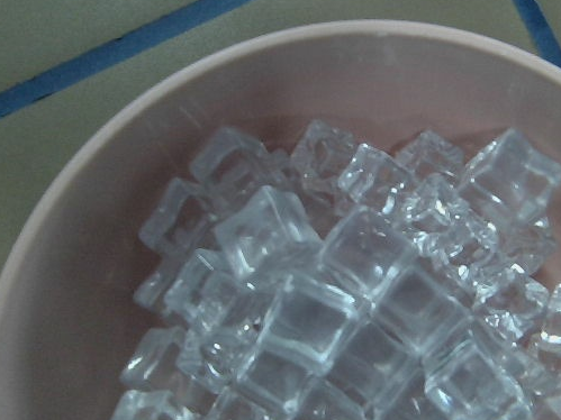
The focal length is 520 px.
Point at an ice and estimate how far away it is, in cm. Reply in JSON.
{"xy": [508, 183], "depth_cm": 17.2}
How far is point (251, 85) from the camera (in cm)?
14.6
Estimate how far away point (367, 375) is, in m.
0.168
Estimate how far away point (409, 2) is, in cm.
23.3
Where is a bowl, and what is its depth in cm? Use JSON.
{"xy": [64, 329], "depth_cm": 15.0}
